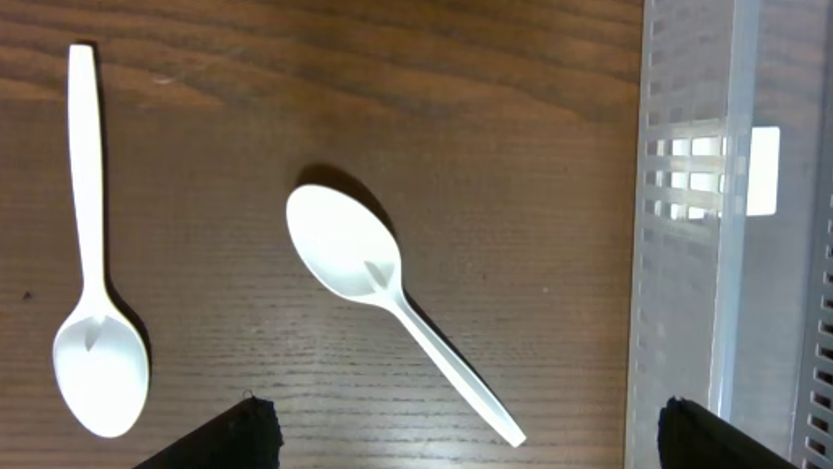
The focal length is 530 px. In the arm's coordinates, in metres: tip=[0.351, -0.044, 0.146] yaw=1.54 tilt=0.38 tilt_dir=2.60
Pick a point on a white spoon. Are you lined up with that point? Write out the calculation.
White spoon: pixel (346, 246)
Spot straight below the gripper: (398, 276)
Offset right in the picture ≈ -0.023 m
Offset up in the picture ≈ 0.014 m
Picture right, in the arm's axes = (cos(yaw), sin(yaw)) = (cos(1.54), sin(1.54)) = (0.031, 1.000)
Picture up, in the arm's axes = (-sin(yaw), cos(yaw)) = (-1.000, 0.031)
Move = offset right × picture right + offset up × picture up = -0.023 × (0.031, 1.000) + 0.014 × (-1.000, 0.031) = (-0.015, -0.023) m
New position = tip + move = (0.351, -0.044) + (-0.015, -0.023) = (0.336, -0.067) m
Distance to move = √((-0.015)² + (-0.023)²) = 0.027 m
Lined up (within 0.02 m)? 0.027 ≥ 0.02, so no
